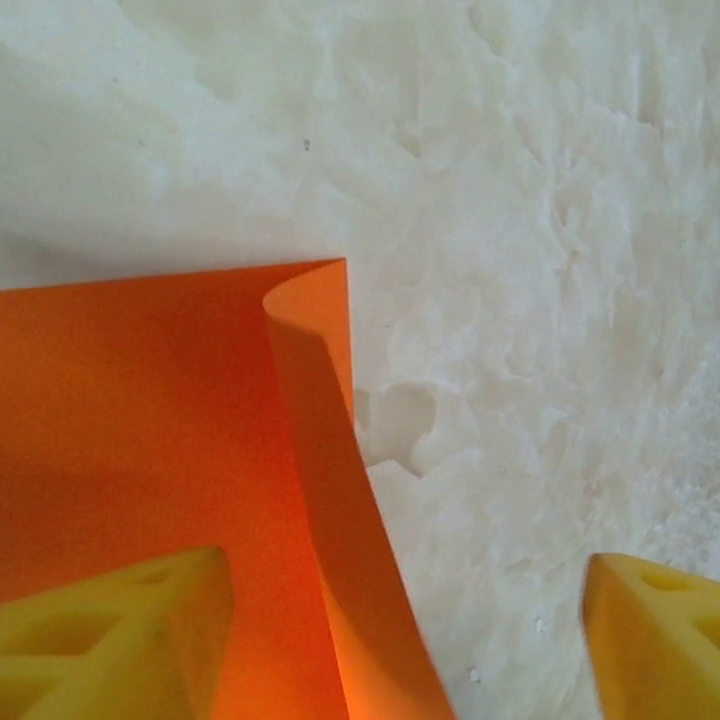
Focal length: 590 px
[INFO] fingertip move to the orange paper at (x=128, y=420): Left 2 inches, up 1 inch, forward 1 inch
